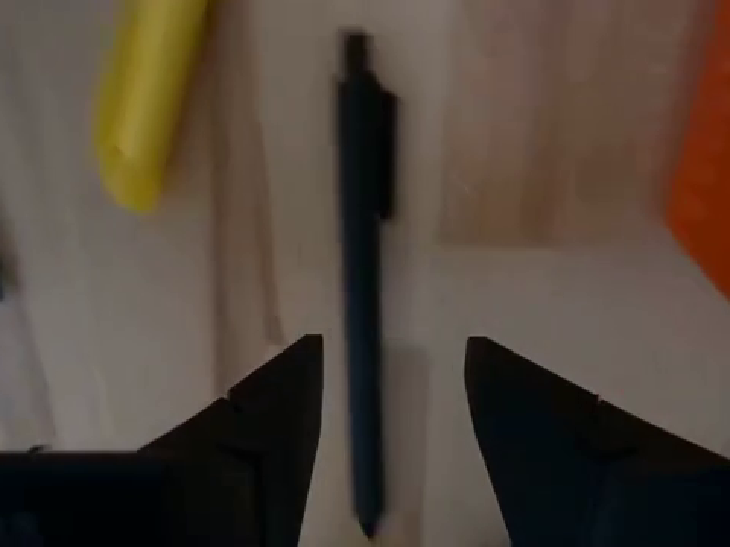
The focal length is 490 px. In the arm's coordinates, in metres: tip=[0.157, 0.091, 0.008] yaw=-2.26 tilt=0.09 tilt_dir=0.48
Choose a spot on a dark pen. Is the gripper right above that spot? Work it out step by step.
Dark pen: at (359, 228)
Spot straight below the gripper: (404, 318)
Error right in the image ~ -0.011 m
Error up in the image ~ 0.026 m
Image right, in the arm's axes = (cos(yaw), sin(yaw)) = (cos(-2.26), sin(-2.26)) = (-0.636, -0.772)
Image up, in the arm's axes = (-sin(yaw), cos(yaw)) = (0.772, -0.636)
Move = error right * image right + error up * image up = -0.011 * (-0.636, -0.772) + 0.026 * (0.772, -0.636) = (0.027, -0.008) m
Target = tip + move = (0.157, 0.091) + (0.027, -0.008) = (0.184, 0.083) m
Distance to move = sqrt(0.027**2 + (-0.008)**2) = 0.028 m
Lined up (within 0.02 m)? 0.028 >= 0.02, so no
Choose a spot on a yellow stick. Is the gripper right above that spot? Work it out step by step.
Yellow stick: at (149, 99)
Spot straight below the gripper: (404, 318)
Error right in the image ~ -0.056 m
Error up in the image ~ 0.057 m
Image right, in the arm's axes = (cos(yaw), sin(yaw)) = (cos(-2.26), sin(-2.26)) = (-0.636, -0.772)
Image up, in the arm's axes = (-sin(yaw), cos(yaw)) = (0.772, -0.636)
Move = error right * image right + error up * image up = -0.056 * (-0.636, -0.772) + 0.057 * (0.772, -0.636) = (0.080, 0.007) m
Target = tip + move = (0.157, 0.091) + (0.080, 0.007) = (0.237, 0.098) m
Distance to move = sqrt(0.080**2 + 0.007**2) = 0.080 m
Lined up (within 0.02 m)? 0.080 >= 0.02, so no
